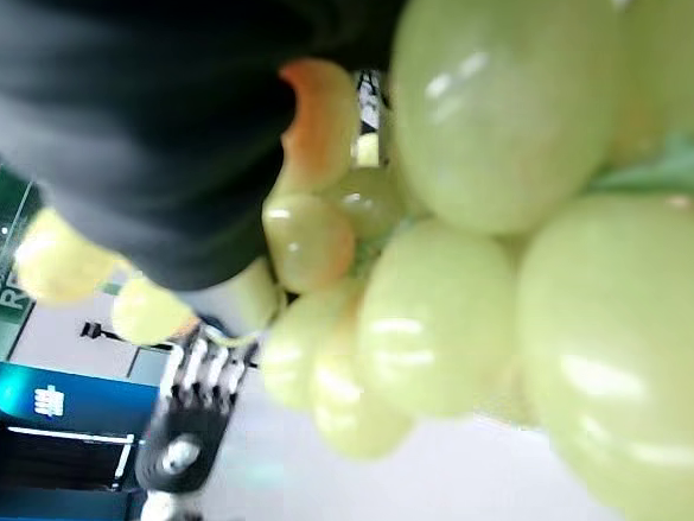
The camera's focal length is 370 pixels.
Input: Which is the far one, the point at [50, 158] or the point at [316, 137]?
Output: The point at [316, 137].
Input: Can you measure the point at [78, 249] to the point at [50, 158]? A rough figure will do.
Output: 0.06m.
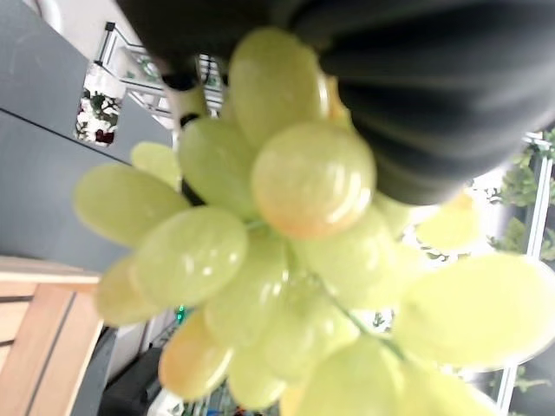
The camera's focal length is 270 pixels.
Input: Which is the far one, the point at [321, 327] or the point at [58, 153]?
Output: The point at [58, 153].
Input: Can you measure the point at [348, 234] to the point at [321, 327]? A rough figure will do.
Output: 0.03m.
